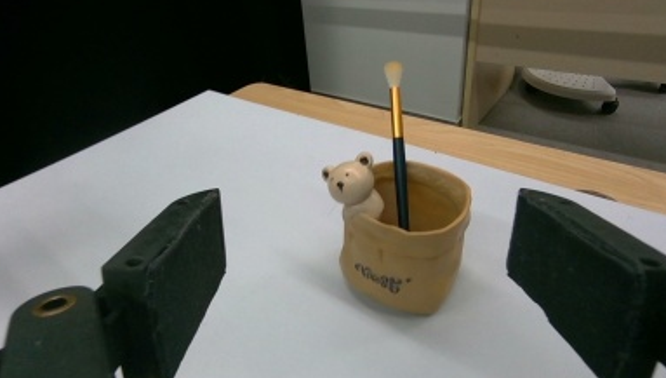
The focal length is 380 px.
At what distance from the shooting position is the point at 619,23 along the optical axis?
1.080m

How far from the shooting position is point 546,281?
0.281 feet

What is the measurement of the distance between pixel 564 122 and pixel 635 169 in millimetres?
1385

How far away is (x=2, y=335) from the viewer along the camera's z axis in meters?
0.274

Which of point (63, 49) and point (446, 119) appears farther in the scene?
point (446, 119)

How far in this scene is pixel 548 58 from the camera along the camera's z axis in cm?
123.4

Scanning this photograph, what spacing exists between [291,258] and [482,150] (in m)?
0.257

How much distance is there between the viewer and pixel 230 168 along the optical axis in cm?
42.2

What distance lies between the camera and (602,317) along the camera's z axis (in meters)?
0.070

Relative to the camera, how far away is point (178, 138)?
493 millimetres

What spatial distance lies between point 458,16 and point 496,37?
15.0 centimetres

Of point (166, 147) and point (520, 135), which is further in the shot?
point (520, 135)

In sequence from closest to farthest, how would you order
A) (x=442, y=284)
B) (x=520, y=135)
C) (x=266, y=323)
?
(x=442, y=284), (x=266, y=323), (x=520, y=135)

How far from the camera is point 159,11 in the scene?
1155mm

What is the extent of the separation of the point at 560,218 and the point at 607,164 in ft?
1.258

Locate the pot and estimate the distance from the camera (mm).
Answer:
(406, 243), 208 mm

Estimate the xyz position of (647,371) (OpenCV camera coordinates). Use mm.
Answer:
(57, 33, 68)

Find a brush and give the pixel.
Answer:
[397,143]

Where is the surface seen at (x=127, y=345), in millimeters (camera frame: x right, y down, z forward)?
(-36, 28, 66)
